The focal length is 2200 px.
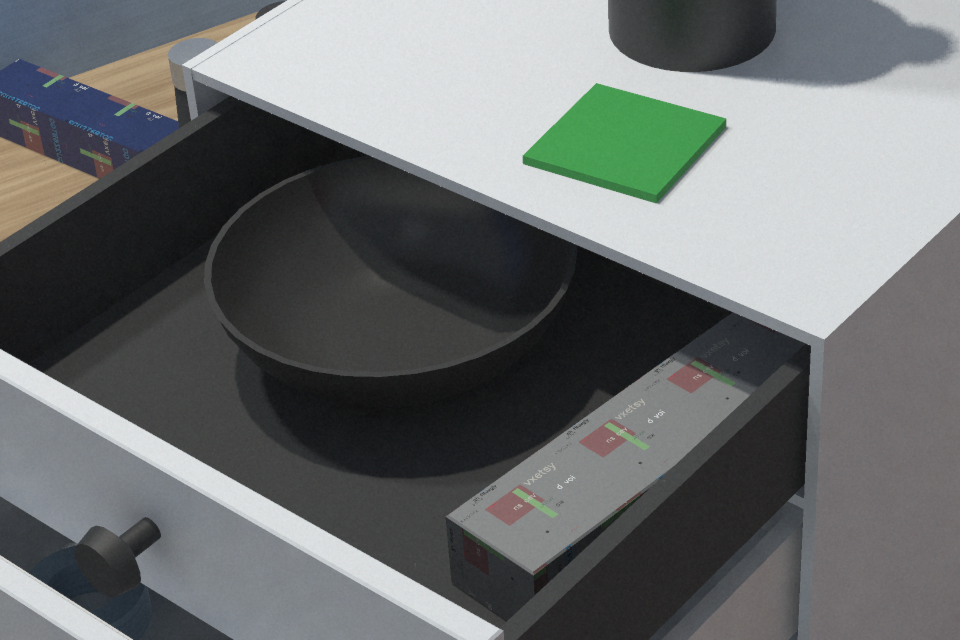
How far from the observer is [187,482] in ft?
2.595

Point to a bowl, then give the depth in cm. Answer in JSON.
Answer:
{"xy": [382, 285], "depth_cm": 99.0}

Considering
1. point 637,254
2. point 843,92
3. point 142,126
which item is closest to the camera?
point 637,254

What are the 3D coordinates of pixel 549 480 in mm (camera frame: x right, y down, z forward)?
(26, 61, 835)

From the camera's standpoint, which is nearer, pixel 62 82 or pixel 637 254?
pixel 637 254

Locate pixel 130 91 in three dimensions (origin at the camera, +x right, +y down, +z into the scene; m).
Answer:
(-0.260, -0.170, 1.636)

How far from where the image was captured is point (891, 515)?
942 mm

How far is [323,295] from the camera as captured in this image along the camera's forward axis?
38.71 inches

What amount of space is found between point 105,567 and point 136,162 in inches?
9.40

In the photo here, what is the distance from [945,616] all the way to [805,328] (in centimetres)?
27.8

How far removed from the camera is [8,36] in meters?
1.610

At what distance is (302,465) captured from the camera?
90.4 centimetres

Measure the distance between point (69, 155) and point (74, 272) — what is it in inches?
23.69

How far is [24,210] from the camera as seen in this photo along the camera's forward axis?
1.521 m

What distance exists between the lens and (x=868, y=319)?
2.776 ft

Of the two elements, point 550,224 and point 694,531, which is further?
point 550,224

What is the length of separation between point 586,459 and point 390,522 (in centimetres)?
8.7

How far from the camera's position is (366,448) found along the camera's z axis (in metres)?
0.910
